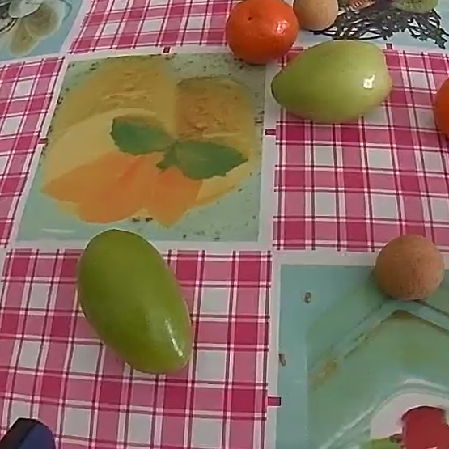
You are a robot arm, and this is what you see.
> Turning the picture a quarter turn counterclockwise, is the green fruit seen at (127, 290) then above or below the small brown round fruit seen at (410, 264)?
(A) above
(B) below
(B)
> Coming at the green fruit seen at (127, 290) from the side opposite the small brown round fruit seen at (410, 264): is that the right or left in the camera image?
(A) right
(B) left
(B)
